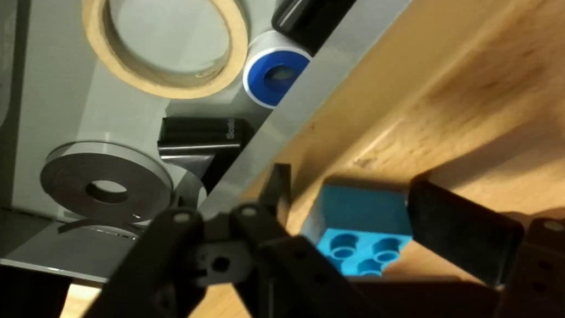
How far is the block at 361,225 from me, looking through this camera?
~14.1 centimeters.
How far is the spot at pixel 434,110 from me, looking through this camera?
~13.0 centimeters.
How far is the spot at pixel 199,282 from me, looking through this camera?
~11.6 centimeters.
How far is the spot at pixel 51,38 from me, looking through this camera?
~30.5 centimeters.
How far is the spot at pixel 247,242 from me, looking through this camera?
~10.9 centimeters.
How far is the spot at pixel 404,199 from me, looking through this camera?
~15.6 centimeters.
